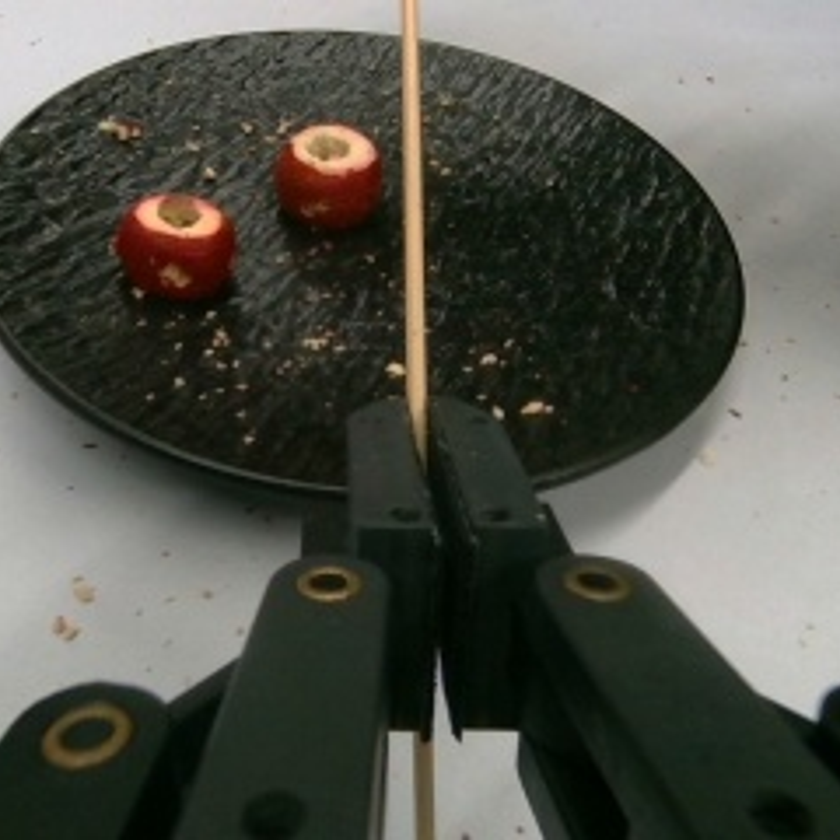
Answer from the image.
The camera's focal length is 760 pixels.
Q1. Viewed in portrait after a clockwise quarter-turn, does the black round plate at pixel (582, 271) lie toward the bottom or top? Format: JSON
A1. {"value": "bottom"}

Q2. For someone facing the lens head-on, which arm, left or right, would have to reach across their body to touch the red cored fruit at pixel (176, 232)? Format: JSON
A2. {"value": "left"}

Q3. In standard image coordinates, is the x value of the red cored fruit at pixel (176, 232) less than half the image width? Format: JSON
A3. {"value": "yes"}

